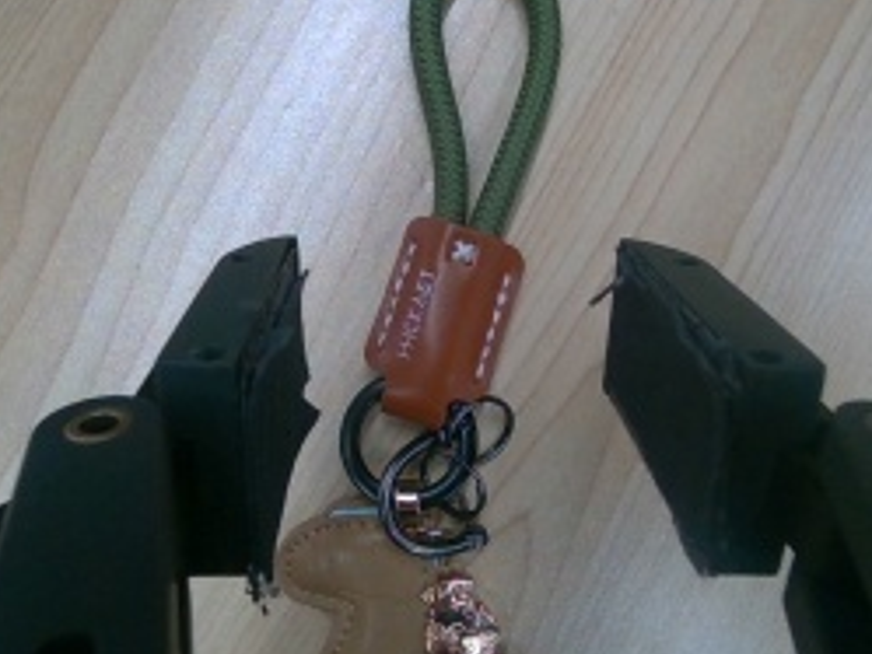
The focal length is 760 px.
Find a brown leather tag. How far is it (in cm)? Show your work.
Pixel: (439, 330)
Opposite edges: (410, 416), (471, 233)
Apparent size = √((471 − 410)² + (416 − 233)²) = 193 px
Physical size ≈ 3.8 cm
Depth = focal length × physical size / apparent size = 760 × 3.8 / 193 = 15.0 cm
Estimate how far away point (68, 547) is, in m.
0.060
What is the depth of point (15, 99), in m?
0.163
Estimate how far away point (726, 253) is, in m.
0.163
